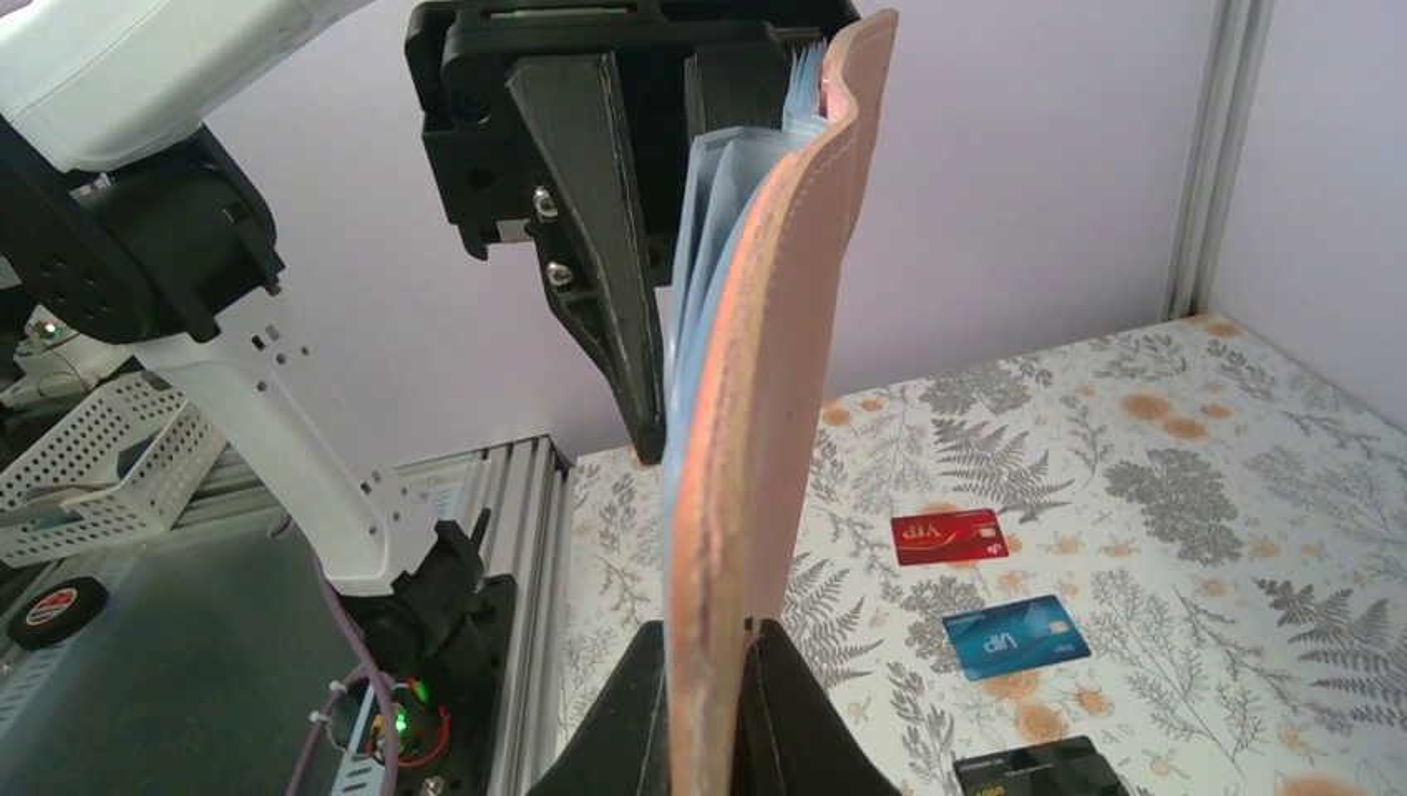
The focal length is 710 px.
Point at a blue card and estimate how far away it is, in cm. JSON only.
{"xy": [1017, 637], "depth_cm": 49.8}
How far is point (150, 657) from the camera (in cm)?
65.2
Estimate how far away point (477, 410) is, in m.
0.793
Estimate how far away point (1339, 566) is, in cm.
49.1
